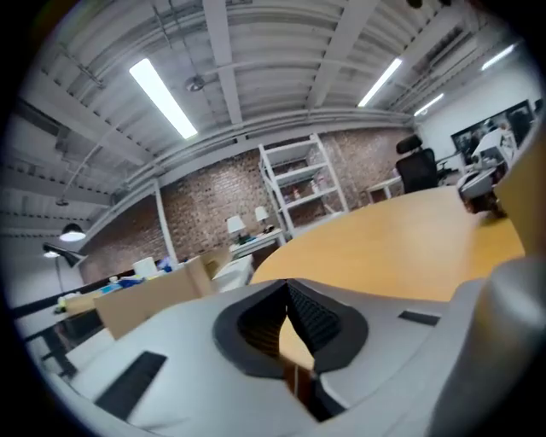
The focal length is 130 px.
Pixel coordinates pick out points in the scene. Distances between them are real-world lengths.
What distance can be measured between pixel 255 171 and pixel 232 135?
0.805 metres

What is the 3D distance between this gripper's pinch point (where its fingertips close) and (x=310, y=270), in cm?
28.8

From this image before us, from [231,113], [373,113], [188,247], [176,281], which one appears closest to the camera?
[176,281]

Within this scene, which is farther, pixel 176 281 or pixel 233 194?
pixel 233 194

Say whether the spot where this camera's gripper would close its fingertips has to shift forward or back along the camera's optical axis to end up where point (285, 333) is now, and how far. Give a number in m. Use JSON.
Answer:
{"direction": "forward", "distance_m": 0.057}

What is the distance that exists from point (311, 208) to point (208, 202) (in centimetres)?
196.4

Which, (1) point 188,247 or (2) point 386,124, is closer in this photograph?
(1) point 188,247

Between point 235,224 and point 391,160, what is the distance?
4.597m

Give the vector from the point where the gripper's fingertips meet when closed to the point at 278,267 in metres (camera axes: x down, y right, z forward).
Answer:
(0.153, -0.028, 0.363)

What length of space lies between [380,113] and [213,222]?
5.186 metres

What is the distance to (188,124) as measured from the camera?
1153mm

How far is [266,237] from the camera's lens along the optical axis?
156.6 centimetres

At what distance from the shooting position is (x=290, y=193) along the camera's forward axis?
2.448 metres

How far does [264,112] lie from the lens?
2.159m

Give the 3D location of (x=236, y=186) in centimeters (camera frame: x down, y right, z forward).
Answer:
(-51.4, -87.2, 228.4)

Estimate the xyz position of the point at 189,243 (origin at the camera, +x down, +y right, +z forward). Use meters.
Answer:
(0.547, -1.727, 2.031)

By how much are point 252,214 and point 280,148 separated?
121.6cm

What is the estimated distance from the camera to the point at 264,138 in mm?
2456

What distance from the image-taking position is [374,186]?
9.027 ft

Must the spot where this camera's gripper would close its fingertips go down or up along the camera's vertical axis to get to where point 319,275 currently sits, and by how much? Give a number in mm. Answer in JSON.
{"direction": "down", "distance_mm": 109}

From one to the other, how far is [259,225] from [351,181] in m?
2.279

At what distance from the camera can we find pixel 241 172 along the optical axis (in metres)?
2.317

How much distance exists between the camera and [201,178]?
216.6 centimetres

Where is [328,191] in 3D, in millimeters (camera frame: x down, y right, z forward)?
(-346, 682, 1910)

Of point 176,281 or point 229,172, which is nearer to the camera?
point 176,281

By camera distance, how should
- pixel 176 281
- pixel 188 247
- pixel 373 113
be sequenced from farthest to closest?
1. pixel 373 113
2. pixel 188 247
3. pixel 176 281

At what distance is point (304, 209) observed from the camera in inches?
97.19
